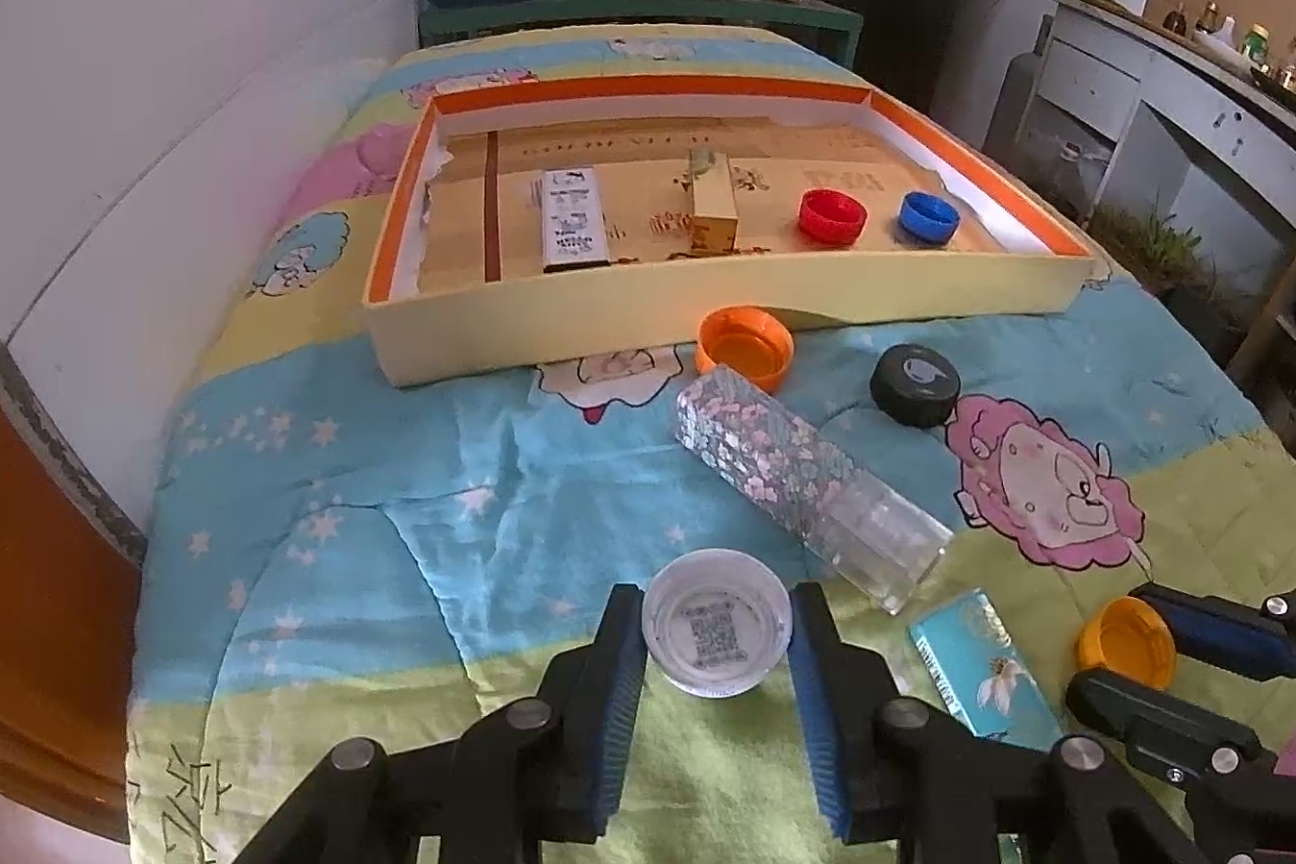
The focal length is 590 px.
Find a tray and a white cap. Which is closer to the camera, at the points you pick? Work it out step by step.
Tray: at (574, 345), depth ≈ 18.0 cm
White cap: at (718, 635), depth ≈ 11.5 cm
Comparison: 11.5 < 18.0
Closer to the camera: white cap
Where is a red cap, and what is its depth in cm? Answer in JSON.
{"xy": [833, 217], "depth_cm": 26.0}
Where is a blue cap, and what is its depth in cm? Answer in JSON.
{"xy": [929, 217], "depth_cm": 27.6}
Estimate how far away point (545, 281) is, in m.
0.159
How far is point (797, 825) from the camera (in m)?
0.105
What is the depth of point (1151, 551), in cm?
16.1
